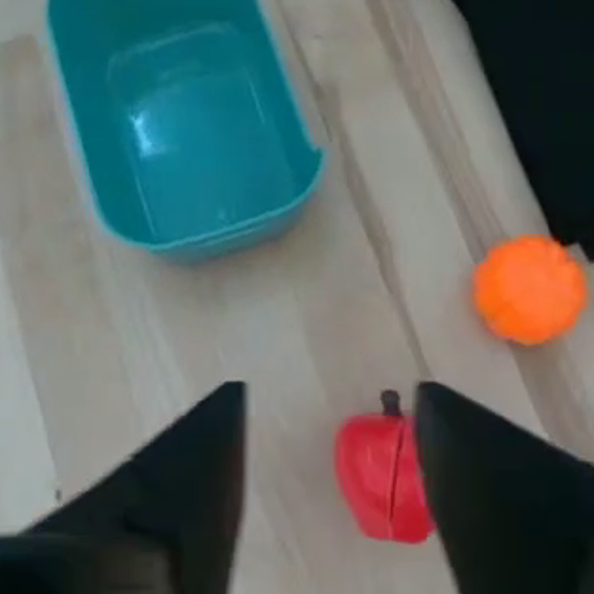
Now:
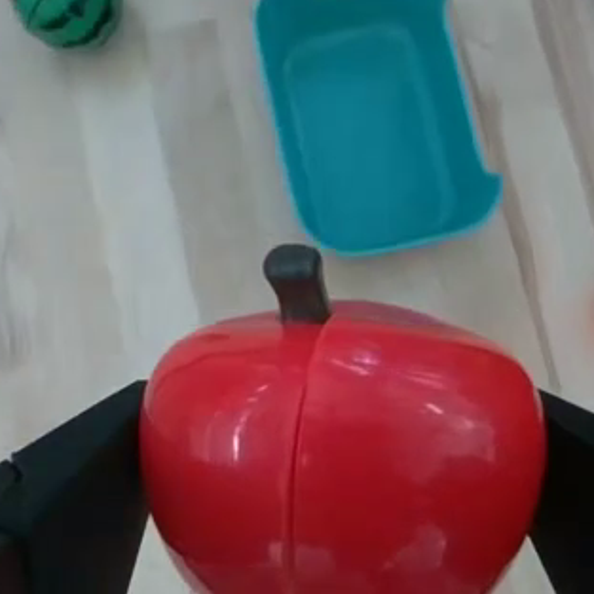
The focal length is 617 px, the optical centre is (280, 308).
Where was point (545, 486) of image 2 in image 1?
on the gripper
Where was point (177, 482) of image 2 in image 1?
moved
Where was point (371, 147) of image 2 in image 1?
[204, 146]
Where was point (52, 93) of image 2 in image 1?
out of view
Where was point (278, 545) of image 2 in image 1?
moved
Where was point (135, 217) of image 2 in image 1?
out of view
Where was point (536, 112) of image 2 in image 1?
[376, 97]
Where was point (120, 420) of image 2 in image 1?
on the gripper
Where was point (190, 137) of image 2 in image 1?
[11, 155]
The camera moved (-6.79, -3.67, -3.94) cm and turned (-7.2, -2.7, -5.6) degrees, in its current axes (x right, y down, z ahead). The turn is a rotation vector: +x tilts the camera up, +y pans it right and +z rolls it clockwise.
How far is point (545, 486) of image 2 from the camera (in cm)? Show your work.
Match in image 1: it moves with the camera, so can't triangulate
Depth ~ 8.9 cm
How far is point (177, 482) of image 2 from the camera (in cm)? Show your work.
Match in image 1: it moved, so can't triangulate
Depth ~ 7.7 cm
